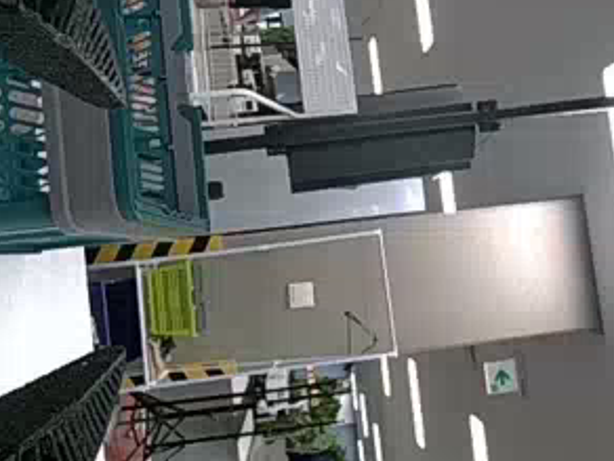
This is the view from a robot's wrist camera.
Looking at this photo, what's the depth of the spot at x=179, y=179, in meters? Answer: 0.620 meters
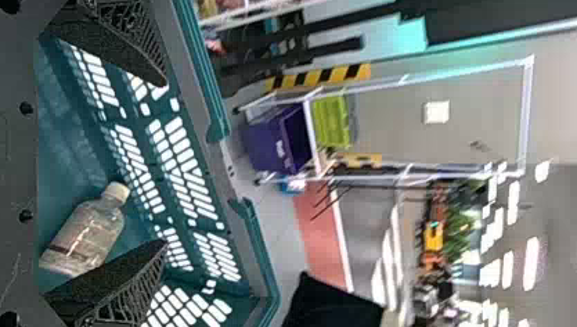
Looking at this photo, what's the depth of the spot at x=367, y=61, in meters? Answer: 1.932 meters
